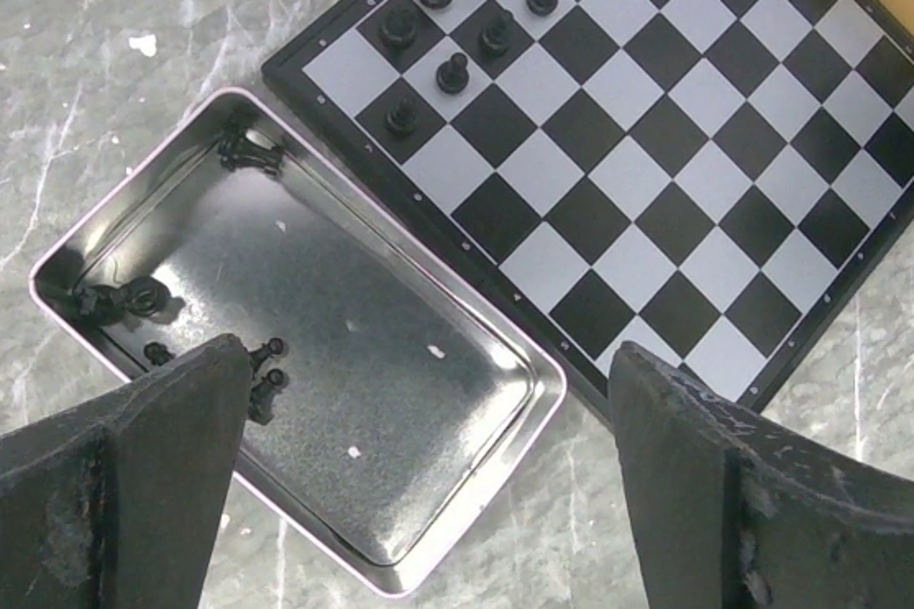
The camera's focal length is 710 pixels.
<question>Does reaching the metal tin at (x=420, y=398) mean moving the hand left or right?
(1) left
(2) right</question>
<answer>(1) left</answer>
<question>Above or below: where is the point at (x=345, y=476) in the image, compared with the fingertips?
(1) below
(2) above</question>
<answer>(1) below</answer>
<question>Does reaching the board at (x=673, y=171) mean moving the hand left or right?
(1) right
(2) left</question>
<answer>(1) right</answer>
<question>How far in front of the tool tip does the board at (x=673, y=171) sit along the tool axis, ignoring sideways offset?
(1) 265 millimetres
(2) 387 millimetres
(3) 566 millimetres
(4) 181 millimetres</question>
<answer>(4) 181 millimetres</answer>
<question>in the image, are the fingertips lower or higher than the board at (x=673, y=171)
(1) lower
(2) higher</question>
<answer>(1) lower</answer>
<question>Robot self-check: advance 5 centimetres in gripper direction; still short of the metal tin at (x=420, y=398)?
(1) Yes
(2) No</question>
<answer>(1) Yes</answer>
